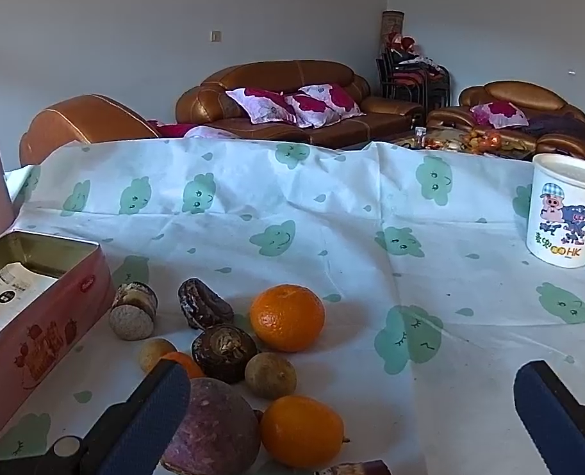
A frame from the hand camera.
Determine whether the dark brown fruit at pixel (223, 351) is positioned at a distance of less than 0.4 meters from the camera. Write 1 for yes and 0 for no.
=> 1
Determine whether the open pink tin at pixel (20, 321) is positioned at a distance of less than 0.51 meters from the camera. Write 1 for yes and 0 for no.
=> 1
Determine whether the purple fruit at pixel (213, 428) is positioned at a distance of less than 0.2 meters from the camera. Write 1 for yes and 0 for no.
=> 1
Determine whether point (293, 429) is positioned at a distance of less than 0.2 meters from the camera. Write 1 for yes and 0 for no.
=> 1
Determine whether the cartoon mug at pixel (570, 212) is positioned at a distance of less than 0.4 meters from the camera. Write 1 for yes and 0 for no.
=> 1
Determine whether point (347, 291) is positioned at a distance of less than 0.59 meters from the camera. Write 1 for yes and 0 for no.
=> 1
